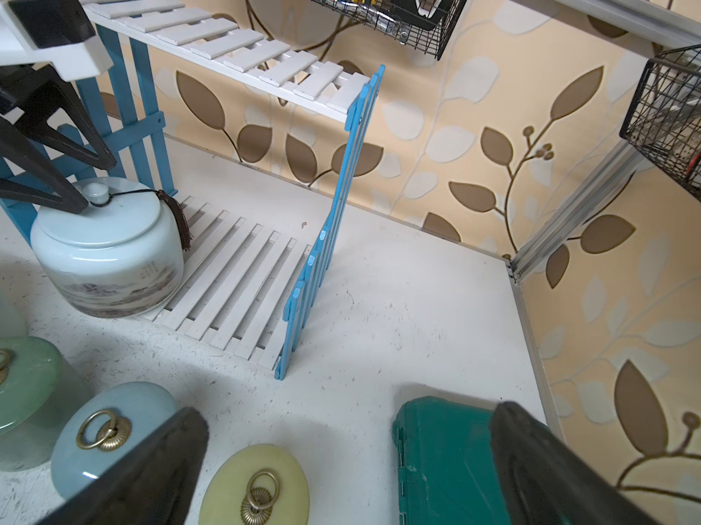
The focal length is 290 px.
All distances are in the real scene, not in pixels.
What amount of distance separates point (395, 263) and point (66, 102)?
48.2 cm

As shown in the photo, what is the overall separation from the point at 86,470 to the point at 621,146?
0.764 meters

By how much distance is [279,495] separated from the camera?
22.7cm

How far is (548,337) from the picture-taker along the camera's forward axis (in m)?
0.561

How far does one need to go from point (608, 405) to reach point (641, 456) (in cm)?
6.3

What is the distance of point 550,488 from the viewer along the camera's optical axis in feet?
0.237

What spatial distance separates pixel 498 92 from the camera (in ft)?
1.615

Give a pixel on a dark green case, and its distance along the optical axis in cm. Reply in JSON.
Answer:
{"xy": [445, 464], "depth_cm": 30.9}

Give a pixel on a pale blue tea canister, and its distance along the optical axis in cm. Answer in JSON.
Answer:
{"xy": [107, 254], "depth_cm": 27.6}

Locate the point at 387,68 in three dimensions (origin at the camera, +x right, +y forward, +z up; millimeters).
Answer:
(61, 486, 302)

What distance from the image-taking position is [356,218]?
62.4cm

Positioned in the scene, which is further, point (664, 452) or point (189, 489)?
point (664, 452)

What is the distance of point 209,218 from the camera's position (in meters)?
0.501

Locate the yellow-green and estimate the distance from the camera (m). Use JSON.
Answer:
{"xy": [254, 486], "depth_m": 0.226}

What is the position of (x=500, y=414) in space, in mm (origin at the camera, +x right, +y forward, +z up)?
(47, 94, -44)

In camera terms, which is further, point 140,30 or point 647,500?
point 647,500

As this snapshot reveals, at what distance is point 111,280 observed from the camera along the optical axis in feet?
0.932

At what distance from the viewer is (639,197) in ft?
1.490

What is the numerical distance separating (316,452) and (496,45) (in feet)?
1.917

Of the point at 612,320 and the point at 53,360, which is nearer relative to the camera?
the point at 53,360
